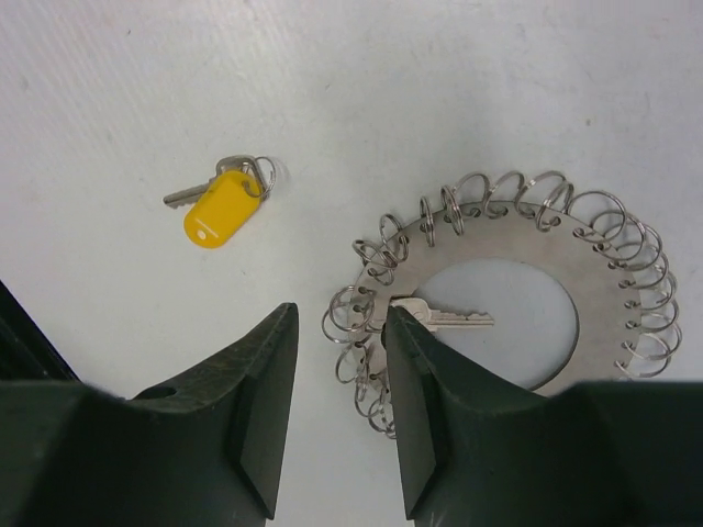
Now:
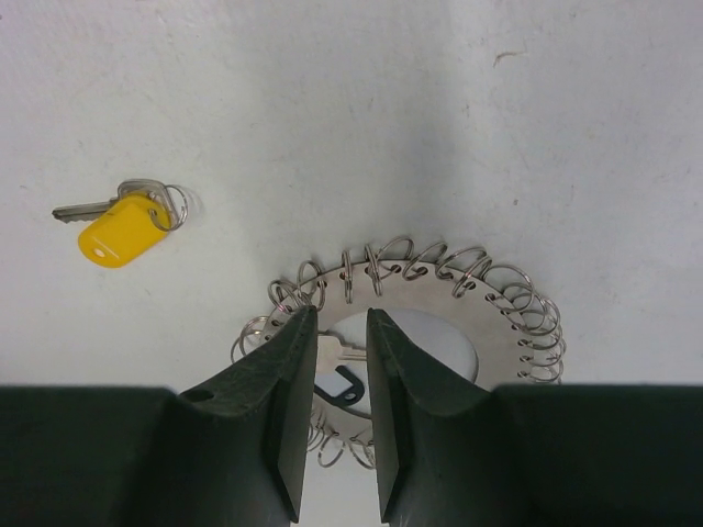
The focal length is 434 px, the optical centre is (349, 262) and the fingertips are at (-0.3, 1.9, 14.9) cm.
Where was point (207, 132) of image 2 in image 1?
[288, 101]
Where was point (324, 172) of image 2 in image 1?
[395, 122]
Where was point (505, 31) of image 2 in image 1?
out of view
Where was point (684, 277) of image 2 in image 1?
out of view
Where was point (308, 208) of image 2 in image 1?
[383, 161]
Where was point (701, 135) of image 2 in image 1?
out of view
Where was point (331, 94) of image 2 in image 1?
[394, 44]
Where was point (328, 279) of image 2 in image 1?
[409, 234]
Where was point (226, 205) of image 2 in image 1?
[309, 170]
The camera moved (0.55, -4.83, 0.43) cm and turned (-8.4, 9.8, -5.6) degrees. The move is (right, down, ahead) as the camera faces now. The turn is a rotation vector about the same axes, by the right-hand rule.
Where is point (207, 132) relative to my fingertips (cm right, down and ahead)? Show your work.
In image 1: (288, 101)
Lens distortion: small
Corrected for the turn = (288, 101) rotated by (8.4, -9.8, 5.6) degrees = (224, 6)
Shift in y = 6 - 132 = -126 px
Pixels from centre = 6 - 262 = -256 px
Depth = (focal length × move down - pixels from centre × move ahead) / shift = (434 × (-4.83) - (-256) × 0.43) / (-126) = (-2096.22 - (-110.08)) / (-126) = -1986.14 / (-126) = 15.8 cm
Right of the camera = (x - centre x) × depth / focal length = (207 - 349) × 15.8 / 434 = -5.2 cm
Down from the camera = (y - centre y) × depth / focal length = (132 - 262) × 15.8 / 434 = -4.7 cm
From the fingertips = (right, down, depth) - fingertips = (-5.2, -4.7, 15.8) - (-0.3, 1.9, 14.9) = (-4.9, -6.6, 0.9) cm
Between the fingers? no
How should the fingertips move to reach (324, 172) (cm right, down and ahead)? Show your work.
In image 1: (395, 122)
Lens distortion: small
Corrected for the turn = (395, 122) rotated by (8.4, -9.8, 5.6) degrees = (338, 51)
Shift in y = 51 - 172 = -121 px
Pixels from centre = 51 - 262 = -211 px
Depth = (focal length × move down - pixels from centre × move ahead) / shift = (434 × (-4.83) - (-211) × 0.43) / (-121) = (-2096.22 - (-90.73)) / (-121) = -2005.49 / (-121) = 16.6 cm
Right of the camera = (x - centre x) × depth / focal length = (324 - 349) × 16.6 / 434 = -1.0 cm
Down from the camera = (y - centre y) × depth / focal length = (172 - 262) × 16.6 / 434 = -3.4 cm
From the fingertips = (right, down, depth) - fingertips = (-1.0, -3.4, 16.6) - (-0.3, 1.9, 14.9) = (-0.7, -5.3, 1.7) cm
Between the fingers? no
